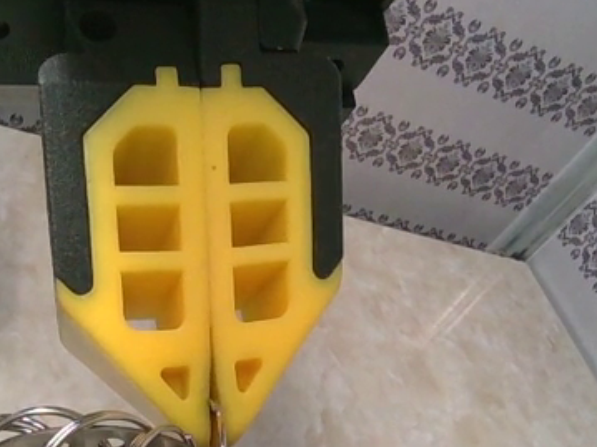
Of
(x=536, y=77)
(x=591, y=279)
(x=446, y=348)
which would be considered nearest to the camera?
(x=446, y=348)

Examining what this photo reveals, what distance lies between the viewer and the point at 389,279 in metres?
0.725

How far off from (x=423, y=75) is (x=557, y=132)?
216mm

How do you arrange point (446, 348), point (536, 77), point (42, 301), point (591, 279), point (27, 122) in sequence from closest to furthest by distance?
point (42, 301) < point (27, 122) < point (446, 348) < point (536, 77) < point (591, 279)

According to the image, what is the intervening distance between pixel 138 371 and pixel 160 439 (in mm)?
13

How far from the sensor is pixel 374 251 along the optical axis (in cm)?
75.3

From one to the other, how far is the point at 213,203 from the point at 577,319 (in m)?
0.849

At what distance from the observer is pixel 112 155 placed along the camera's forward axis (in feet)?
0.347

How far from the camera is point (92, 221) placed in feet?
0.343

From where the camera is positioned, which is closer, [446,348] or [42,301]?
[42,301]

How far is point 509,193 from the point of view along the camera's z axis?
0.918 meters

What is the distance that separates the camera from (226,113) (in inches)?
4.45

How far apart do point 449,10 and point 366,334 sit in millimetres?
346

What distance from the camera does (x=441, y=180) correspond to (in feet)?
2.869

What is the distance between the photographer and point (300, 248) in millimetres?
118

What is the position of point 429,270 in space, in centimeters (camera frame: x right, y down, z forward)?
(15.2, 5.6, 77.8)

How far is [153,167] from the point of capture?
117mm

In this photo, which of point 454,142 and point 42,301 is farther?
point 454,142

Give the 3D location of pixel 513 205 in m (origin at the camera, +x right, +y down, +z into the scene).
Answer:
(0.293, -0.023, 0.935)

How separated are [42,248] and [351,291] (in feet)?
1.018

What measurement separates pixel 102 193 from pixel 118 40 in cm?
2.7

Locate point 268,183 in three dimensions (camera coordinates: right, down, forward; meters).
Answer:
(-0.005, -0.007, 0.116)

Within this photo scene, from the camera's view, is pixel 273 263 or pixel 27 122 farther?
pixel 27 122
